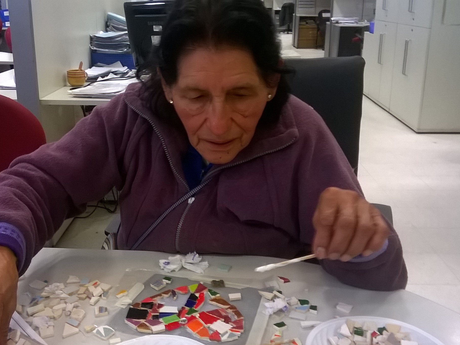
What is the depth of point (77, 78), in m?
2.870
